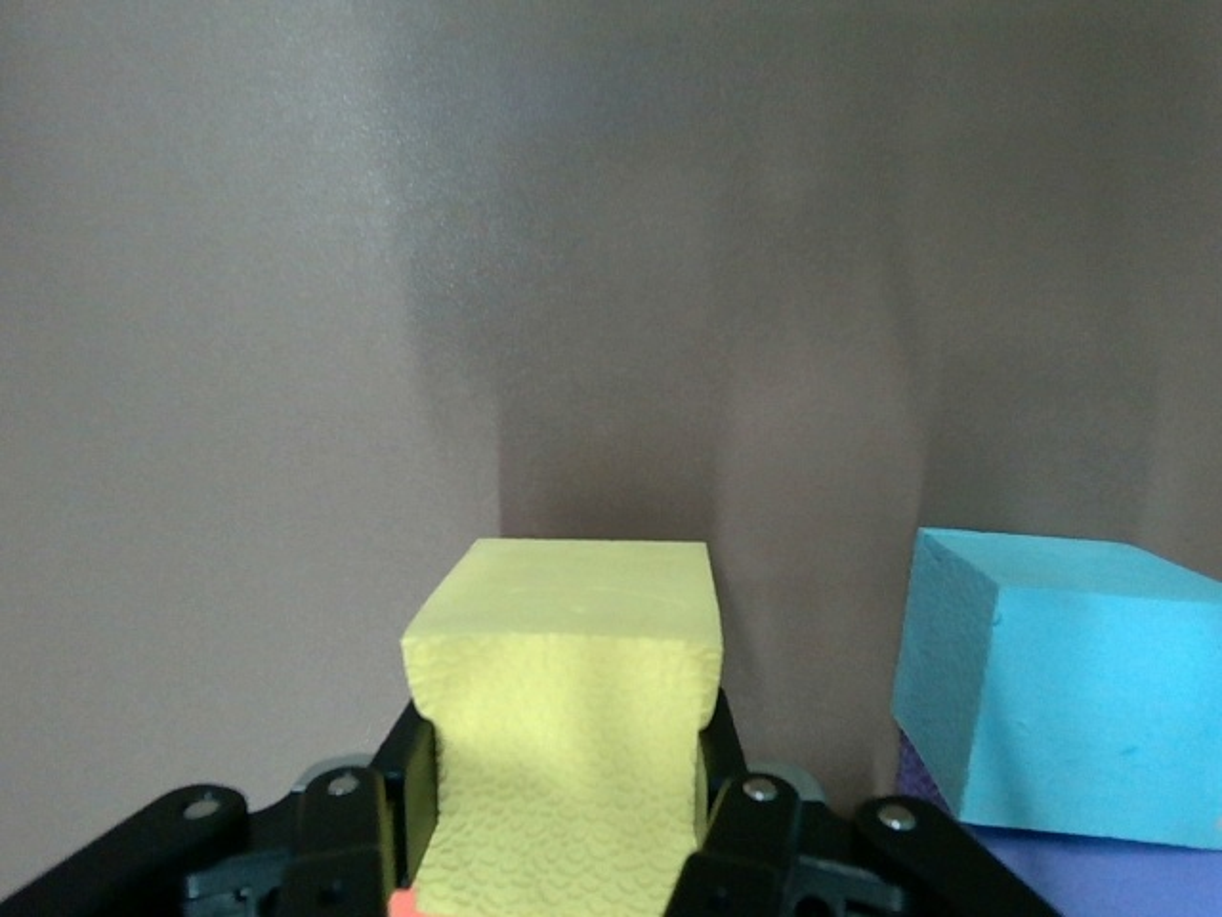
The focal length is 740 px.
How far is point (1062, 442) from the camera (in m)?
0.21
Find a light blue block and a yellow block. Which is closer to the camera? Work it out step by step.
Light blue block: at (1058, 690), depth ≈ 16.5 cm
Yellow block: at (566, 709), depth ≈ 13.9 cm
Depths: 13.9 < 16.5
Closer: yellow block
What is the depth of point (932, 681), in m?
0.20
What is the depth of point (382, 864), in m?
0.09
